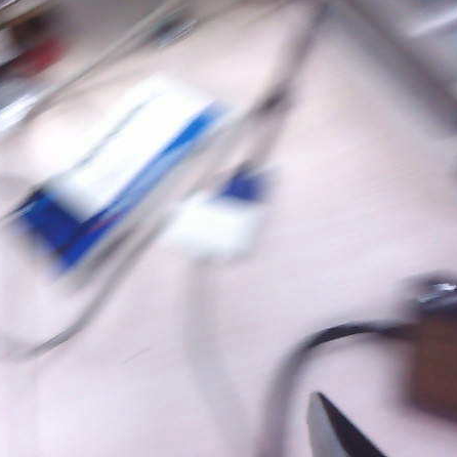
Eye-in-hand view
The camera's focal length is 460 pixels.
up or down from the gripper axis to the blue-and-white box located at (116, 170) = Down
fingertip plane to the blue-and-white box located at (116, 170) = 289 mm
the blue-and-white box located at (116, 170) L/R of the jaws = Left
